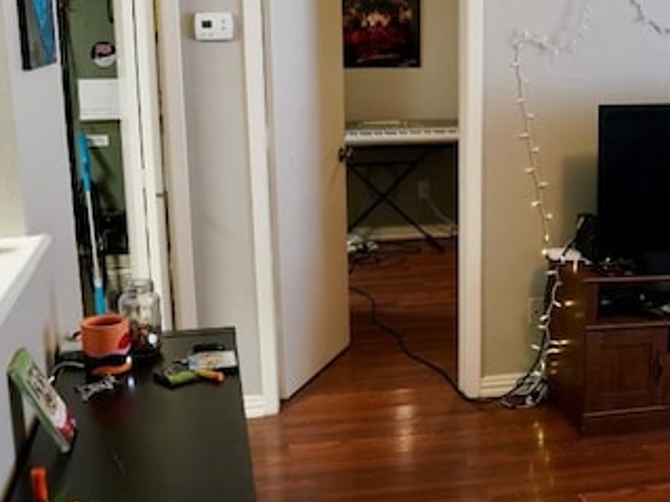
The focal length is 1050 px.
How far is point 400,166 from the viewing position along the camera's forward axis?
23.1ft

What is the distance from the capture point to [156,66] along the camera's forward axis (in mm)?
3736

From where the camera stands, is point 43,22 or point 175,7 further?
point 175,7

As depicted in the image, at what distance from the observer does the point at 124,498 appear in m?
1.77

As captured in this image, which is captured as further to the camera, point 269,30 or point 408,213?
point 408,213

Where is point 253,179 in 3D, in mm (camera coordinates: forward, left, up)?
(3912, 297, 260)

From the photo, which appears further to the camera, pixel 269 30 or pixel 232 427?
pixel 269 30

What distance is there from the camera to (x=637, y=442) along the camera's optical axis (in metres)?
3.71

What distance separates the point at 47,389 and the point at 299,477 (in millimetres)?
1654

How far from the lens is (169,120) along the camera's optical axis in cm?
377

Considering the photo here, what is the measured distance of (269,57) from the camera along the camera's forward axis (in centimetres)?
394

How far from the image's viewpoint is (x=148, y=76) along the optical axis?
372 centimetres

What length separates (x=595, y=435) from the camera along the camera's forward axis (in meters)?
3.77

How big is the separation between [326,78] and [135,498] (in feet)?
9.62

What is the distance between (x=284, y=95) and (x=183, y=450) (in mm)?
2326

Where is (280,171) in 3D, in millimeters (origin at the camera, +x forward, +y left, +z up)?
(4080, 206, 304)

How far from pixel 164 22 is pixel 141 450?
209cm

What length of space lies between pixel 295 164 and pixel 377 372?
0.98 metres

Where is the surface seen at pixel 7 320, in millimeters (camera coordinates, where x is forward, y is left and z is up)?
(1935, 582, -125)

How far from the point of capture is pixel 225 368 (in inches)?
94.5

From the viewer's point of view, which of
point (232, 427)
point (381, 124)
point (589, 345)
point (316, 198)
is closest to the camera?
point (232, 427)

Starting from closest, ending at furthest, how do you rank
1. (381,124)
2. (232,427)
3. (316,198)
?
(232,427)
(316,198)
(381,124)

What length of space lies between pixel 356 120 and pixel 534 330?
10.0 ft
